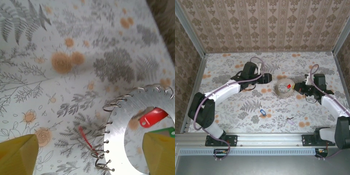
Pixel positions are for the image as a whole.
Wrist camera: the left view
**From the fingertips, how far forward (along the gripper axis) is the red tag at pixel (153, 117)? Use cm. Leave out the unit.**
9.8

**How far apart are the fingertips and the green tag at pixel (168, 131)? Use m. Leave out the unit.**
0.171

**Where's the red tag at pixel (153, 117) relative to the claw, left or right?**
right

